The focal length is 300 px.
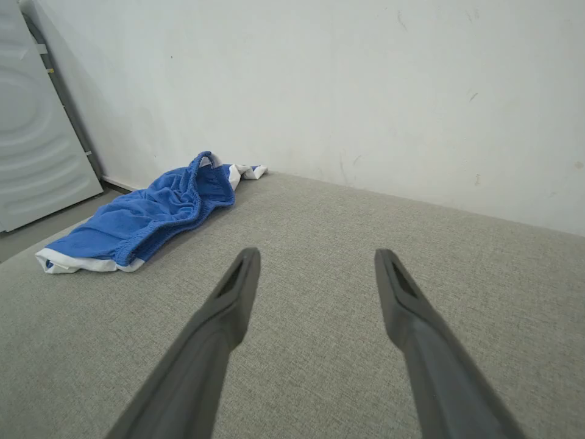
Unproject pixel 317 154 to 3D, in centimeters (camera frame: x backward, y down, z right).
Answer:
(-66.2, -14.4, 5.6)

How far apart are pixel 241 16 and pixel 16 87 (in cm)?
113.6

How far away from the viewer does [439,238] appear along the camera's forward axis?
1.037 feet

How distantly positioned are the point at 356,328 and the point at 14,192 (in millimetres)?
1620

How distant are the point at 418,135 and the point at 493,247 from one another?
10.48 inches

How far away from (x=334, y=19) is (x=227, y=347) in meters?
0.563

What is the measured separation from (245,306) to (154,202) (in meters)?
0.358

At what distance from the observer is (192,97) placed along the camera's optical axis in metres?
0.855

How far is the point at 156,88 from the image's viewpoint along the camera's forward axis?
944 mm

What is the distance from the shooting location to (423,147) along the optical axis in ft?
1.640

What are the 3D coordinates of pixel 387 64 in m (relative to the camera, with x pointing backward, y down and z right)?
(-0.472, -0.252, 0.154)

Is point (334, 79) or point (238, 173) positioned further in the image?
point (334, 79)

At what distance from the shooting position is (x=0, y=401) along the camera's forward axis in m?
0.245

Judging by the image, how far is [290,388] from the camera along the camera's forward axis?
0.644 feet

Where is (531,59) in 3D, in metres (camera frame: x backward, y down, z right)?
(-0.349, -0.205, 0.304)

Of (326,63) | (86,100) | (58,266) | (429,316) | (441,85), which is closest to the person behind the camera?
(429,316)

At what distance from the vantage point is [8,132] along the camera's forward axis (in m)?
1.219

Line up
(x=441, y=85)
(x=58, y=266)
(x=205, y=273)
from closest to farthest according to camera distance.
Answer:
(x=205, y=273) < (x=58, y=266) < (x=441, y=85)

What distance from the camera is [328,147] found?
2.082 ft

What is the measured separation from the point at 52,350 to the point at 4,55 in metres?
1.435

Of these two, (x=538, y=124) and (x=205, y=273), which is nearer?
(x=205, y=273)

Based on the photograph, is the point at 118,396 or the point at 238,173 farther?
the point at 238,173

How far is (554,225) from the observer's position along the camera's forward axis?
0.415 metres
